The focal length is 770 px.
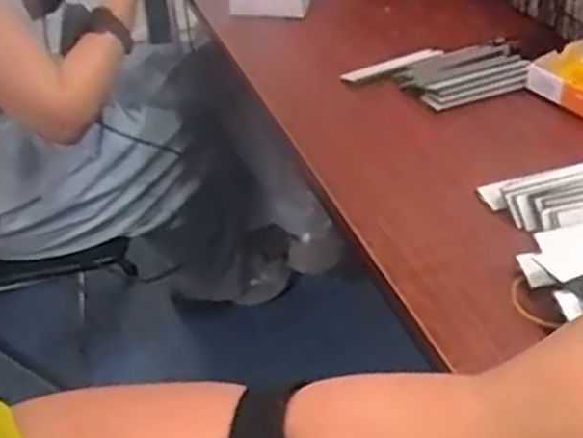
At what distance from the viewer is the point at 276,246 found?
1474 millimetres

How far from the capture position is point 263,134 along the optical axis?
1.17 metres

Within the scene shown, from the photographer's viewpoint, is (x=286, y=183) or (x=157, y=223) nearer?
(x=157, y=223)

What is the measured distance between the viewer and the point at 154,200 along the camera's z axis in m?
1.12

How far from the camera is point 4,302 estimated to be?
103.7cm

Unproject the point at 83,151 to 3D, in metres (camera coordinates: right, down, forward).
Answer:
(-0.273, -0.088, 0.996)

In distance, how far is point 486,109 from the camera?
32.14 inches

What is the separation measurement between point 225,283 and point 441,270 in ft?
2.99

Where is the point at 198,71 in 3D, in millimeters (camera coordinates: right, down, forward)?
(-151, -240, 1244)

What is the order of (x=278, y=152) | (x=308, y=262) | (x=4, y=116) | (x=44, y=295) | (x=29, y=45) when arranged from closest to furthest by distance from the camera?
(x=29, y=45) < (x=4, y=116) < (x=44, y=295) < (x=278, y=152) < (x=308, y=262)

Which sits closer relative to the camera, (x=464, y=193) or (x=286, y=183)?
(x=464, y=193)

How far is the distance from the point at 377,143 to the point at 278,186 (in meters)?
0.56

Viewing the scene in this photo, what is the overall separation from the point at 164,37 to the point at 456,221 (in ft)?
2.07

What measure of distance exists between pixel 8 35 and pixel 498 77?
0.52 m

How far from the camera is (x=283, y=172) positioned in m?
1.27

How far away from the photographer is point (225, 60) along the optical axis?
49.61 inches

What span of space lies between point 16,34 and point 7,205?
25.2 cm

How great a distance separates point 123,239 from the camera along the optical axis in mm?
1087

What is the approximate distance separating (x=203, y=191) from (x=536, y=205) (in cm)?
64.2

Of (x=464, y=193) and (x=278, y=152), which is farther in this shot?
(x=278, y=152)

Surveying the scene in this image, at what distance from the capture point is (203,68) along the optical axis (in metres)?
1.24

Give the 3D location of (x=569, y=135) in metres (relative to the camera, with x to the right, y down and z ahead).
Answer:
(0.279, -0.084, 0.779)

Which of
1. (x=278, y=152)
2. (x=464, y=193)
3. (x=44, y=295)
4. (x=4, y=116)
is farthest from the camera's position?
(x=278, y=152)
